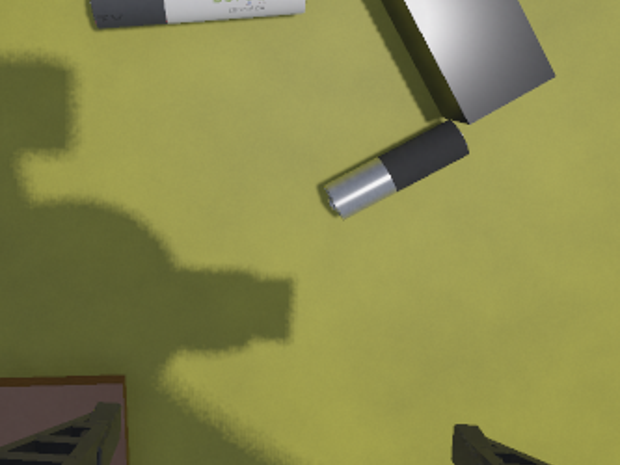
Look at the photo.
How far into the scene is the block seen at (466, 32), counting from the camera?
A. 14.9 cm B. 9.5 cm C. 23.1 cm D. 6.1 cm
C. 23.1 cm
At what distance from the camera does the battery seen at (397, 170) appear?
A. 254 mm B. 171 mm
A. 254 mm
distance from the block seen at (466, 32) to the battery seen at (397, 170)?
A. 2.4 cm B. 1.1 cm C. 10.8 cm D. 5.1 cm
D. 5.1 cm
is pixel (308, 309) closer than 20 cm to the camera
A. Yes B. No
B. No
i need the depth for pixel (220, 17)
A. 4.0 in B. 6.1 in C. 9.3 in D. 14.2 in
C. 9.3 in
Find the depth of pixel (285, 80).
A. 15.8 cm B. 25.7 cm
B. 25.7 cm
